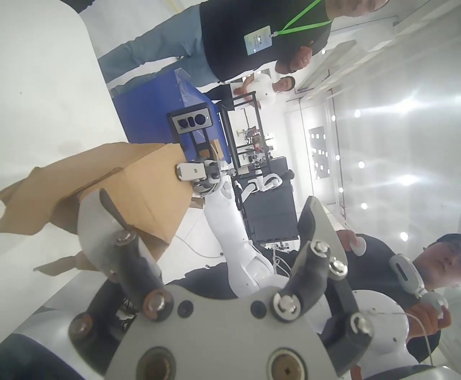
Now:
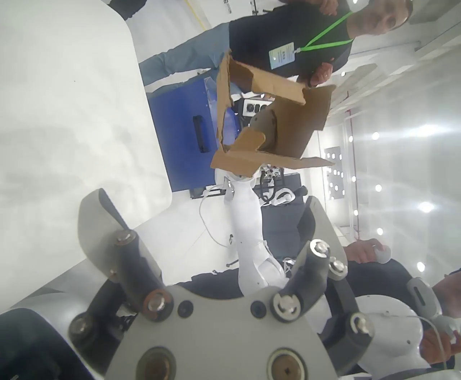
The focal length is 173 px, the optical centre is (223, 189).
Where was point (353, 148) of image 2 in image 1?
[336, 127]
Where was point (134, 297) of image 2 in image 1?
on the gripper
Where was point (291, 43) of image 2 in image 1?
[267, 26]
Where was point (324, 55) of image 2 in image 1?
[303, 38]
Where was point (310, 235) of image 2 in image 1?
on the gripper
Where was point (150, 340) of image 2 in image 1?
on the gripper
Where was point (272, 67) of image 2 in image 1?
[248, 53]
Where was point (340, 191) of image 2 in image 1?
[325, 170]
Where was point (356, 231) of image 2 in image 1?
[342, 208]
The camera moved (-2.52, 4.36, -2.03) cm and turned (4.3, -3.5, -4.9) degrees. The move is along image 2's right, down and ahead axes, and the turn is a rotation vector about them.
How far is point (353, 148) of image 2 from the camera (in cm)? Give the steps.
Match in image 1: (336, 127)
Lens distortion: small
Corrected for the turn = (336, 127) rotated by (-4.3, 3.5, 4.9) degrees = (353, 149)
Disparity in y = 149 - 148 = 1 px, too small to triangulate
Depth by eye ~ 610.6 cm
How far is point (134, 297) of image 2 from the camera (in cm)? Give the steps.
Match in image 1: it moves with the camera, so can't triangulate
Depth by eye ~ 6.2 cm
